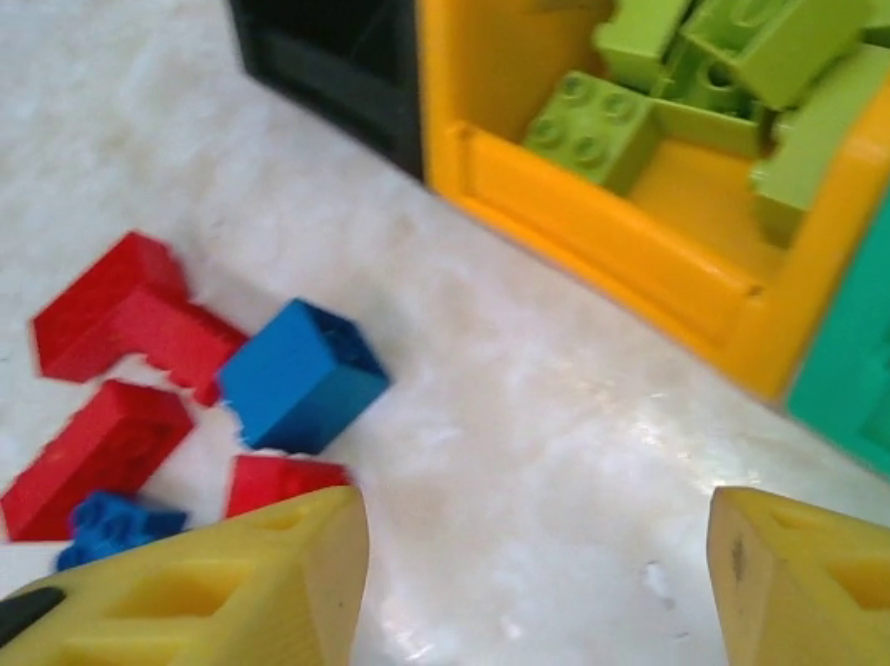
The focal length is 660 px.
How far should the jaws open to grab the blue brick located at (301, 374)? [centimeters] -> About 5.2 centimetres across.
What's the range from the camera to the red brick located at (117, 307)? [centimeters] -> That's 26.2 centimetres.
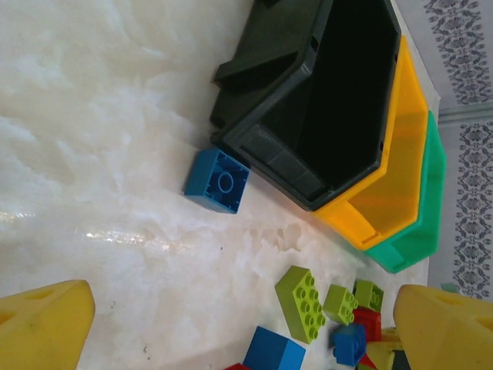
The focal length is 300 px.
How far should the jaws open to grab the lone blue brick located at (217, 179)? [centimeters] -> About 3.7 centimetres across.
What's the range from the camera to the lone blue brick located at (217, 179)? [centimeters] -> That's 19.0 centimetres.
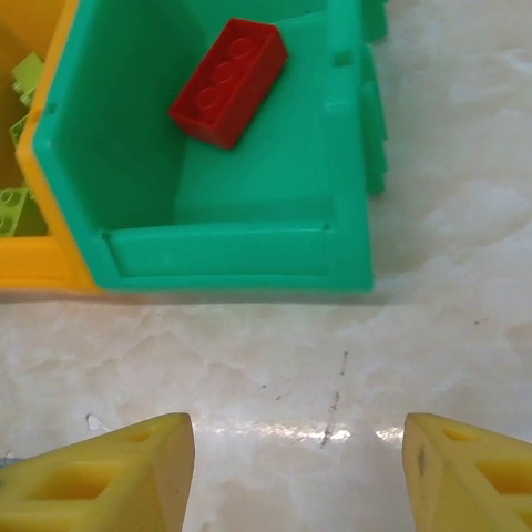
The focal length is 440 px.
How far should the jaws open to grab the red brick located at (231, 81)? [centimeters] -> About 3.7 centimetres across.
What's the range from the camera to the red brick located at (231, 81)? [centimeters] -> That's 21.5 centimetres.
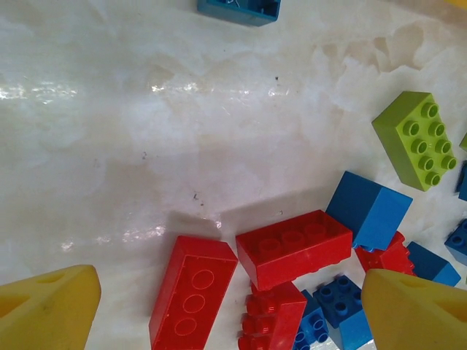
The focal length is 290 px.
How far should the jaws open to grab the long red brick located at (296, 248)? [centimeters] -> About 3.7 centimetres across.
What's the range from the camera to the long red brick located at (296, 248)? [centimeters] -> That's 16.8 centimetres.
